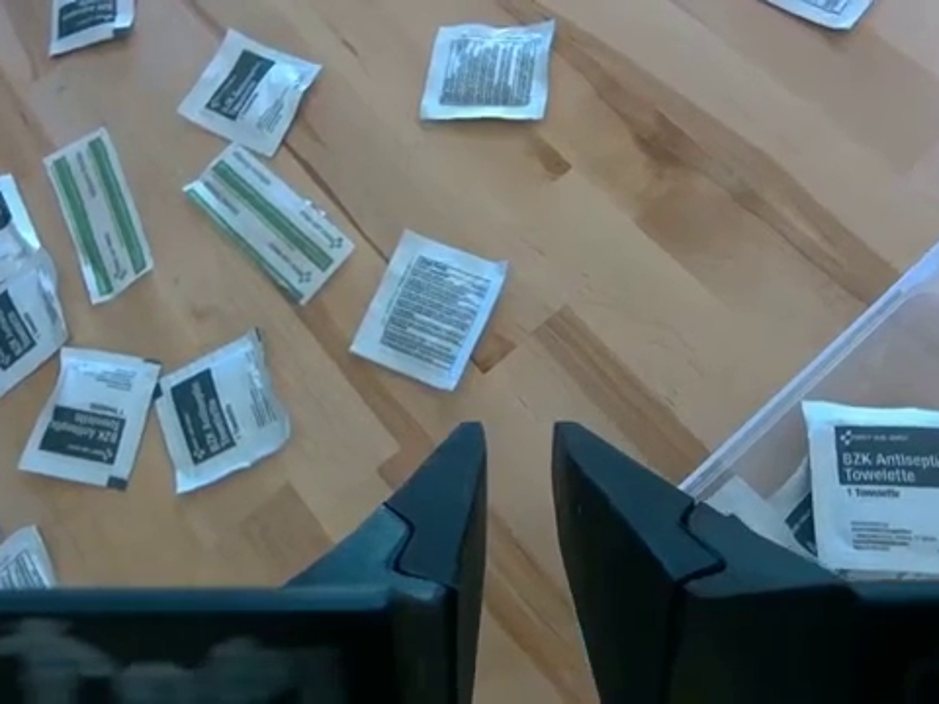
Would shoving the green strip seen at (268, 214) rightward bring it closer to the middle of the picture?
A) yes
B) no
A)
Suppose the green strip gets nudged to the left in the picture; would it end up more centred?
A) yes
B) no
B)
